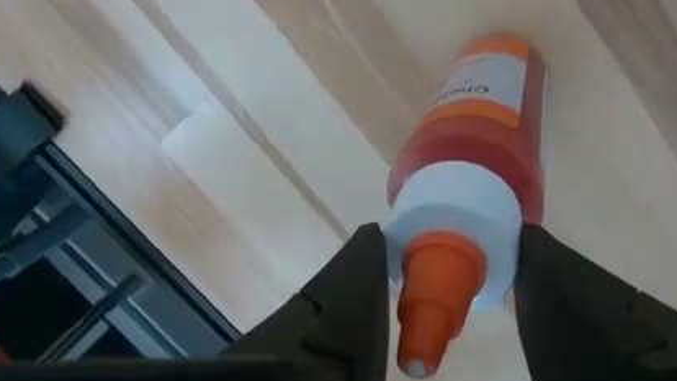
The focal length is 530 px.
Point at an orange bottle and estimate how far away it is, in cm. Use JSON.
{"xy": [465, 190], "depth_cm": 9.9}
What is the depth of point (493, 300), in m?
0.10
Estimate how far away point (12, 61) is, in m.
0.24
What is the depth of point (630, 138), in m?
0.18
